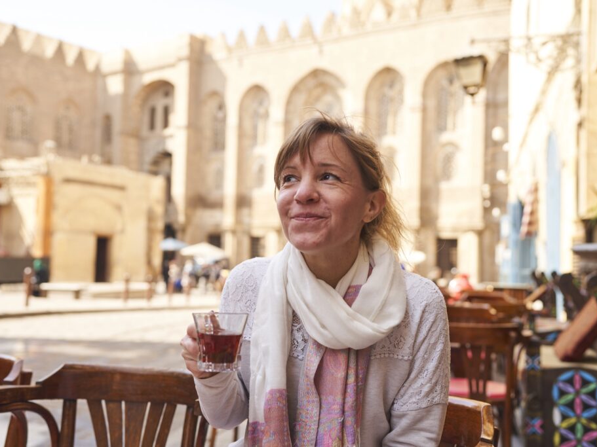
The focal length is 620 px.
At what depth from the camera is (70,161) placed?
888 inches

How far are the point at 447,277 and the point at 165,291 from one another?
1188 centimetres

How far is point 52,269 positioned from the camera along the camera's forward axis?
22233mm

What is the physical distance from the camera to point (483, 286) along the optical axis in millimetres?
19974

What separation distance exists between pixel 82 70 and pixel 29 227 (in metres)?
15.9

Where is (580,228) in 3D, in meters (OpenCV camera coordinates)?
(2.75, 0.04, 6.09)

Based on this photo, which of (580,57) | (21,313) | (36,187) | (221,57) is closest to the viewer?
(580,57)

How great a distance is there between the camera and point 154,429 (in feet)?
5.65

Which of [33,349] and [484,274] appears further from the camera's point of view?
[484,274]

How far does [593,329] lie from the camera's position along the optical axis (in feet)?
9.42

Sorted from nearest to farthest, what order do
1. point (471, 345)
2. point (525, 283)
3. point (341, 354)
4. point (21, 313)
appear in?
point (341, 354) < point (471, 345) < point (21, 313) < point (525, 283)

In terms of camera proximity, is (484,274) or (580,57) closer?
(580,57)

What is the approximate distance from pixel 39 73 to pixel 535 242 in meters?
28.1

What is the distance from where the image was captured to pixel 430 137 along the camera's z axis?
27851mm

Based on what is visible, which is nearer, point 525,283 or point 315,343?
point 315,343

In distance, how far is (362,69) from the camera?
29.0 meters

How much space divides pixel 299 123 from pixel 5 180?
23888 mm

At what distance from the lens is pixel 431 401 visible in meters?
1.50

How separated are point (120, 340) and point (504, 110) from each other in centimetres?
2161

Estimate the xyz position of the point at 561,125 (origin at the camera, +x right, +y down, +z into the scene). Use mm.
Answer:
(3476, -1297, 8261)

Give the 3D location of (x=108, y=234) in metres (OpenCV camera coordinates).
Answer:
(-7.52, 0.44, 24.49)

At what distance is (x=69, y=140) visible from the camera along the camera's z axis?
3517 cm

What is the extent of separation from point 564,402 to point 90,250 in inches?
892
